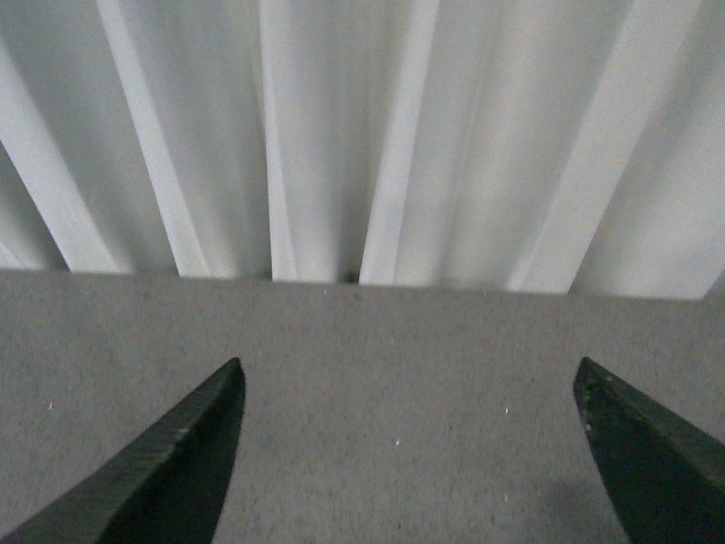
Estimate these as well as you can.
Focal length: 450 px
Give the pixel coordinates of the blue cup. The camera can't see the blue cup from here.
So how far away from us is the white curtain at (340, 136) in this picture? About 488 mm.
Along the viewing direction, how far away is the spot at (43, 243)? About 622 mm.
